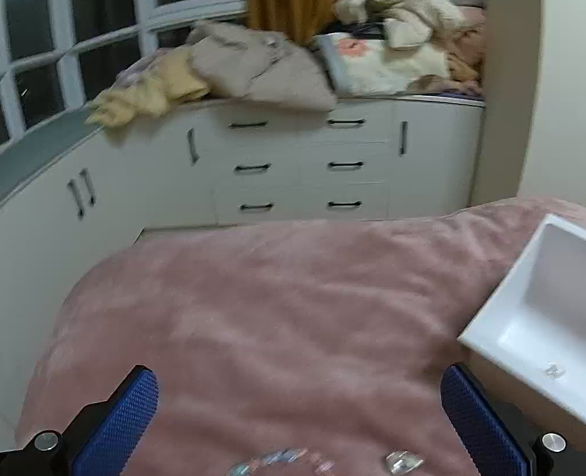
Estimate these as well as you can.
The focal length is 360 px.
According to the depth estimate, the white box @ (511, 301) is 0.30 m from the camera.
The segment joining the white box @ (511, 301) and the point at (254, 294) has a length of 0.27 m.
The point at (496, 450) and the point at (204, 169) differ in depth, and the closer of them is the point at (496, 450).
